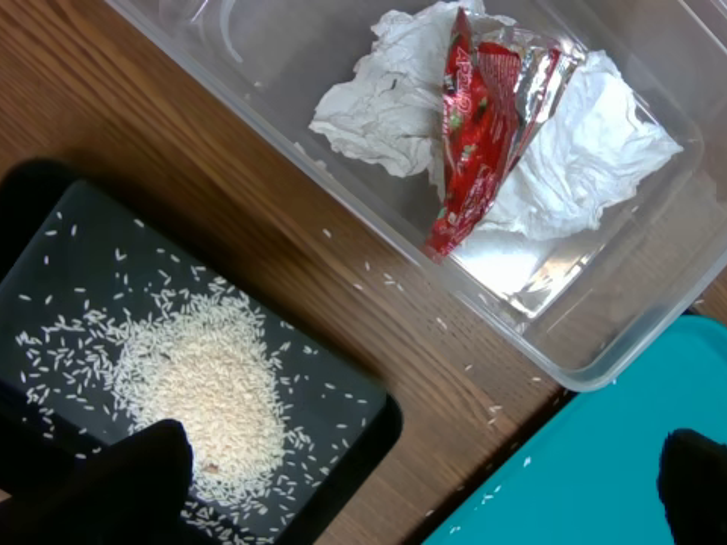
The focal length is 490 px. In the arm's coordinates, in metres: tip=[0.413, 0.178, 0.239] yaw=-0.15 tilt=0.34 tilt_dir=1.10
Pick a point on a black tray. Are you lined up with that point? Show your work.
Black tray: pixel (43, 202)
Where the gripper would land: (386, 274)
Gap right in the image ≈ -0.213 m
Gap up in the image ≈ 0.046 m
Image right, in the arm's axes = (cos(yaw), sin(yaw)) = (cos(-0.15), sin(-0.15)) = (0.989, -0.149)
Image up, in the arm's axes = (-sin(yaw), cos(yaw)) = (0.149, 0.989)
Move = gap right * image right + gap up * image up = -0.213 * (0.989, -0.149) + 0.046 * (0.149, 0.989) = (-0.204, 0.077) m
Goal = tip + move = (0.413, 0.178) + (-0.204, 0.077) = (0.209, 0.255) m
Distance to move = sqrt((-0.204)^2 + 0.077^2) = 0.218 m
Lined up (within 0.02 m)? 0.218 >= 0.02, so no
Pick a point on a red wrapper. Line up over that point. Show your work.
Red wrapper: pixel (511, 67)
Where the gripper would land: (386, 274)
Gap right in the image ≈ 0.058 m
Gap up in the image ≈ 0.115 m
Image right, in the arm's axes = (cos(yaw), sin(yaw)) = (cos(-0.15), sin(-0.15)) = (0.989, -0.149)
Image up, in the arm's axes = (-sin(yaw), cos(yaw)) = (0.149, 0.989)
Move = gap right * image right + gap up * image up = 0.058 * (0.989, -0.149) + 0.115 * (0.149, 0.989) = (0.074, 0.105) m
Goal = tip + move = (0.413, 0.178) + (0.074, 0.105) = (0.487, 0.283) m
Distance to move = sqrt(0.074^2 + 0.105^2) = 0.128 m
Lined up before the move (within 0.02 m)? 0.128 >= 0.02, so no
